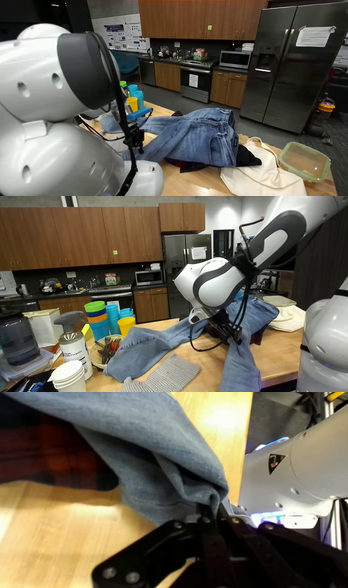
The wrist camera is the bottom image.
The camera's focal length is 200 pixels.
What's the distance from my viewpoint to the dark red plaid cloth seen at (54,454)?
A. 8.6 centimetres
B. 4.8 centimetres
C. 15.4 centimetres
C
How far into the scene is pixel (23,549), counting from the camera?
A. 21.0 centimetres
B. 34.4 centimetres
A
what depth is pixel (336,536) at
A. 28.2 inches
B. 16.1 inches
B
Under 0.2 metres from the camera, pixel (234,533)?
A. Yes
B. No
A
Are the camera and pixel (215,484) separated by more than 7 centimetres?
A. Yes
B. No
A
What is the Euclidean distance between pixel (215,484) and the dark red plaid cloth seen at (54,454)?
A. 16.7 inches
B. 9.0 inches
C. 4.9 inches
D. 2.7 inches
C
